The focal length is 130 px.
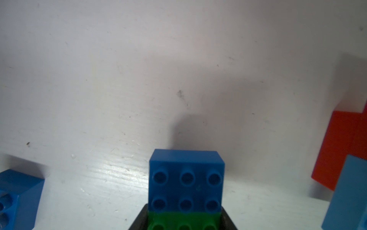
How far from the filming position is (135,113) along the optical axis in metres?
0.102

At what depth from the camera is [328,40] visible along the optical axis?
10.4cm

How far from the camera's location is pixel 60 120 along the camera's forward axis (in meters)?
0.099

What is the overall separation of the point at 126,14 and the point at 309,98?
0.158m

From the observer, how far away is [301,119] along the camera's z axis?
110 mm

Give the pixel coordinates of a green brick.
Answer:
(184, 218)

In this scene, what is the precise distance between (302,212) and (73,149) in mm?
211

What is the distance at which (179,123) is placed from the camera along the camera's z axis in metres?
0.106

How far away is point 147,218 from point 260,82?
0.391 ft

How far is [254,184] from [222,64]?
10.2 cm

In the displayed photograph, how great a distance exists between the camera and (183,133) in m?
0.107

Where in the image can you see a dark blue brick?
(186, 179)

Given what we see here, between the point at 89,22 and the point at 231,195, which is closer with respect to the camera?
the point at 89,22

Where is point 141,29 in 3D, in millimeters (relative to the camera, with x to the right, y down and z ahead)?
(-31, -58, 95)

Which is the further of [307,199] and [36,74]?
[307,199]

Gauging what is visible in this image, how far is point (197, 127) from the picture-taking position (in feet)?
0.351

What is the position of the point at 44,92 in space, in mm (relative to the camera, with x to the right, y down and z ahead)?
(-105, -15, 96)

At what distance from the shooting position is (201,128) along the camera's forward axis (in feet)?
0.352
